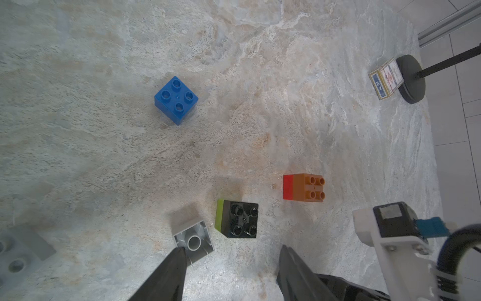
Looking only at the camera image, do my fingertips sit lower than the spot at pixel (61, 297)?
no
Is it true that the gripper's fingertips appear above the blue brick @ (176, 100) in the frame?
no
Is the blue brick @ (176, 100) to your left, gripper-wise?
yes
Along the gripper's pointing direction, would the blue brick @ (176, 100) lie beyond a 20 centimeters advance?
no
